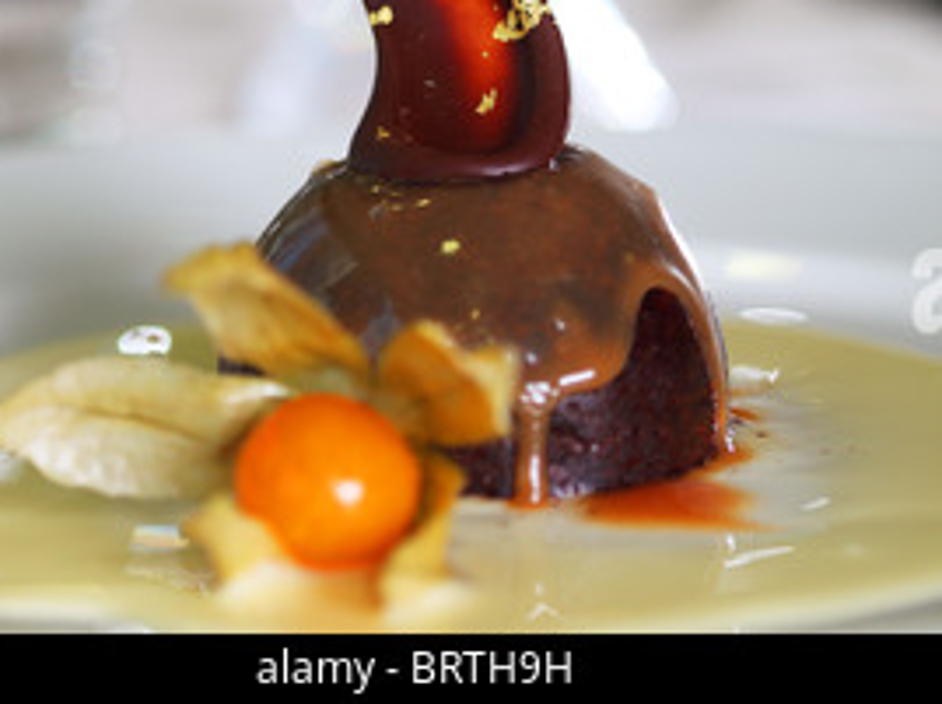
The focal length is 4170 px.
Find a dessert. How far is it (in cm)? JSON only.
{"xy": [495, 215], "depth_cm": 52.8}
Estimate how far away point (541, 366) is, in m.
0.516
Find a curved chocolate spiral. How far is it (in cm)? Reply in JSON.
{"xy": [435, 33], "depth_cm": 52.9}
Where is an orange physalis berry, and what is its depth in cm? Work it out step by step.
Pixel: (330, 481)
Endpoints: (250, 436), (411, 523)
Size in the image = sqrt((411 - 250)^2 + (523 - 436)^2) = 183 px
Physical size: about 2.1 cm
Distance from the camera = focal length * physical size / size in the image = 4170 * 2.1 / 183 = 47.9 cm
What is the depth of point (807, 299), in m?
0.596
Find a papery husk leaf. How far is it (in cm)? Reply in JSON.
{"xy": [127, 425], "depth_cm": 50.2}
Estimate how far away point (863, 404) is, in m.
0.547
